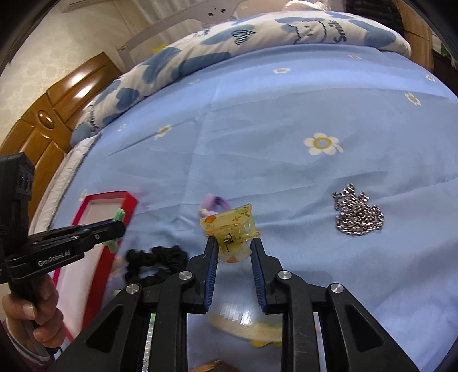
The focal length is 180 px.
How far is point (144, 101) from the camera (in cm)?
63.6
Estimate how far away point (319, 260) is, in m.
0.127
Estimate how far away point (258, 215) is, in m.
0.176
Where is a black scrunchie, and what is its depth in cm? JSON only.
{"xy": [174, 259], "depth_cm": 16.2}
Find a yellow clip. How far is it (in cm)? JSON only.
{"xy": [232, 227], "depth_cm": 11.6}
